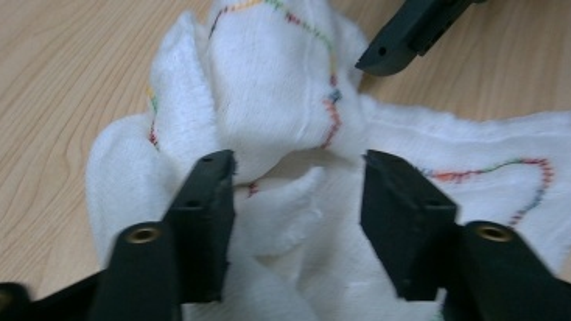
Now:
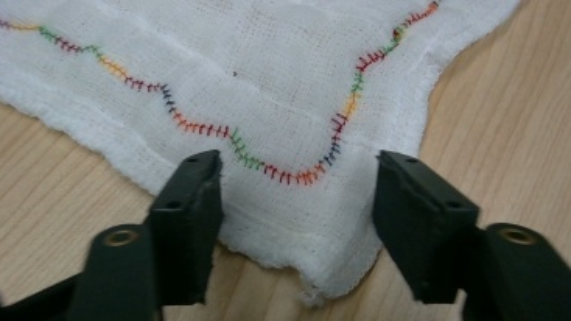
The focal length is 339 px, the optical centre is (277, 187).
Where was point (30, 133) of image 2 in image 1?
out of view
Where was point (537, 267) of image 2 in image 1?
on the gripper
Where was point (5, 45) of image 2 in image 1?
out of view
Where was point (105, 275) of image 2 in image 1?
on the gripper
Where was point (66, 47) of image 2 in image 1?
out of view
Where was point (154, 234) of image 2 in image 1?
on the gripper
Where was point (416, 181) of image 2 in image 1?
on the gripper
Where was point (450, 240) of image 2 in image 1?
on the gripper
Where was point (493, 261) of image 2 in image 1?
on the gripper
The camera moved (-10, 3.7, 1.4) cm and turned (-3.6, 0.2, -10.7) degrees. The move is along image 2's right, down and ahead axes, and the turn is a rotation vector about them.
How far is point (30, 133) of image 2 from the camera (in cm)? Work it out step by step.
Same point in image 1: out of view, so can't triangulate
Depth by eye ≈ 11.9 cm
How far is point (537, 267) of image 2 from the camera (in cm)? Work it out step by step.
Same point in image 1: it moves with the camera, so can't triangulate
Depth by eye ≈ 5.8 cm
